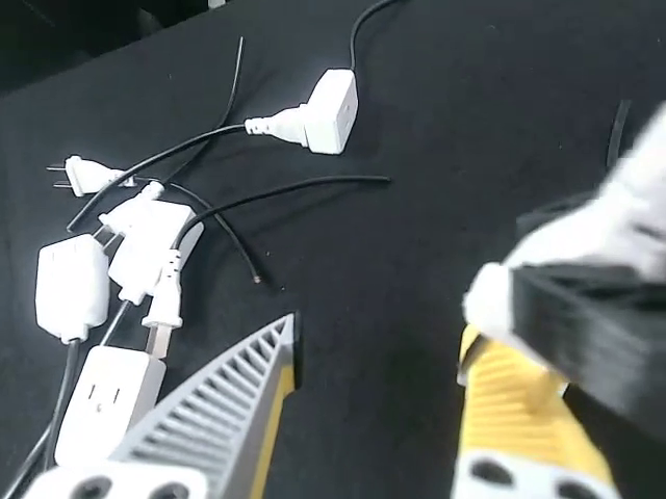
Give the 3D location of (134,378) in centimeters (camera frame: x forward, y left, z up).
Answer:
(20.5, 8.0, -5.9)

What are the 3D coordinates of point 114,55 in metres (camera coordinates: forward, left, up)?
(0.393, 0.170, 0.155)

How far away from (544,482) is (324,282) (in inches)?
6.92

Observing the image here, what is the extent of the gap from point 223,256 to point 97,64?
0.237m

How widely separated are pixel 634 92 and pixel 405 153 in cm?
14.3

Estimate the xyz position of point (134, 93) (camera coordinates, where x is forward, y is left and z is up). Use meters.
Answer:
(0.360, 0.141, 0.114)

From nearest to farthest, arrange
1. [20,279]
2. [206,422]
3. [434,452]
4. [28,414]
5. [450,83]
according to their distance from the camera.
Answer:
[206,422] → [434,452] → [28,414] → [20,279] → [450,83]

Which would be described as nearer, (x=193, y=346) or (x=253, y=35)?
(x=193, y=346)

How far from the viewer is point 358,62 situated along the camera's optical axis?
0.342 m

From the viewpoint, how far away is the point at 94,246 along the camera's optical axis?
0.822ft

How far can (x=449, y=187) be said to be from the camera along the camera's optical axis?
0.870ft

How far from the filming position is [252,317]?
23.7 centimetres

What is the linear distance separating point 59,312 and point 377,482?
16.9 centimetres

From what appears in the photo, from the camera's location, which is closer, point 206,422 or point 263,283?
point 206,422

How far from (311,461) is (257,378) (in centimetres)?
11.5

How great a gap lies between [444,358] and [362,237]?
7.7 cm

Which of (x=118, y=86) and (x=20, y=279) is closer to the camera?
(x=20, y=279)

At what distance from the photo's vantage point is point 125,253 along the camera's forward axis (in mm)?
248

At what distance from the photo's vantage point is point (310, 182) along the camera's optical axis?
280mm

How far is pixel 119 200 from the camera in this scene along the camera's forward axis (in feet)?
0.969

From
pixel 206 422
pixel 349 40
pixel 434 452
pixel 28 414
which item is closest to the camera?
pixel 206 422

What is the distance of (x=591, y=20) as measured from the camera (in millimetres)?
331

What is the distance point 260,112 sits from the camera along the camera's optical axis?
0.324 m
